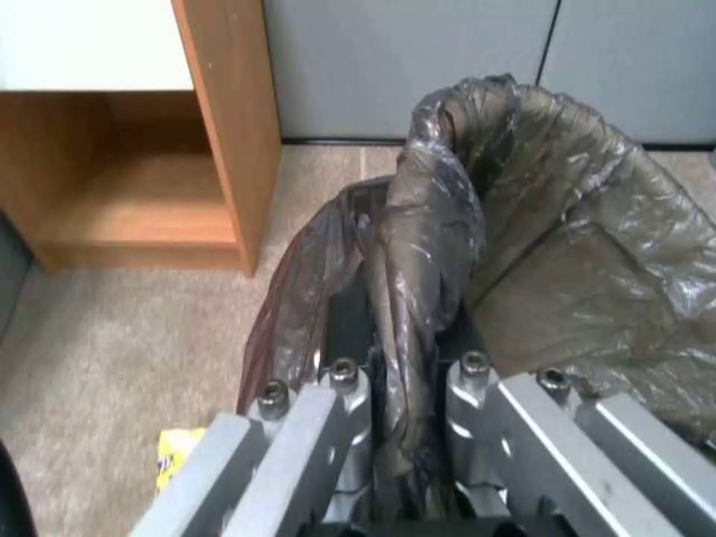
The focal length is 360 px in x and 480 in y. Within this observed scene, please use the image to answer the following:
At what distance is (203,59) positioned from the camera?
455 millimetres

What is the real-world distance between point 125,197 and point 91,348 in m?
0.226

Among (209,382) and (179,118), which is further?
(179,118)

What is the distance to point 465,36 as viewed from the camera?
2.310 ft

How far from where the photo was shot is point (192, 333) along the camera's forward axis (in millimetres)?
615

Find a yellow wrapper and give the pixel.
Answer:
(175, 450)

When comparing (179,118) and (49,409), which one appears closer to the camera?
(49,409)

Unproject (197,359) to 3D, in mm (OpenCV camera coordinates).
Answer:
(-257, 104, 590)

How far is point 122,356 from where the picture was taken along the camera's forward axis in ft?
1.952

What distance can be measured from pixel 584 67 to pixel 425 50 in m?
0.315

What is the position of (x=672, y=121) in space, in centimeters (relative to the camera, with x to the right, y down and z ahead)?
(66.9, -24.1, 77.0)

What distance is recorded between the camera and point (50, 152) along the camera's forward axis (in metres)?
0.680

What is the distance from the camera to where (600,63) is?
28.06 inches

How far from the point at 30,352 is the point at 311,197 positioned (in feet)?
1.718

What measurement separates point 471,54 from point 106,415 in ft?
2.601

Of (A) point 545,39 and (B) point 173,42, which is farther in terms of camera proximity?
(A) point 545,39

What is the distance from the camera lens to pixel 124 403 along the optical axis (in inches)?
21.81

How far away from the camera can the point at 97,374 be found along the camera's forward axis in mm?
578
